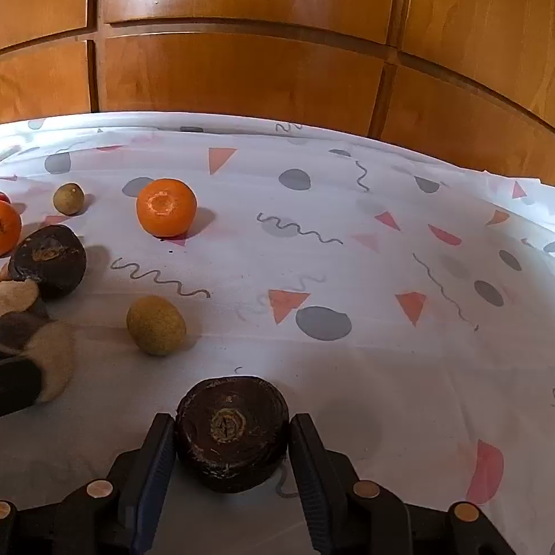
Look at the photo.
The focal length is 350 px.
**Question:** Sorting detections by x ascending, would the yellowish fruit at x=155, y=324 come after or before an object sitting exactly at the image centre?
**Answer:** before

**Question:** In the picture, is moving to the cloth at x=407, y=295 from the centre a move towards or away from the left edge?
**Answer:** away from

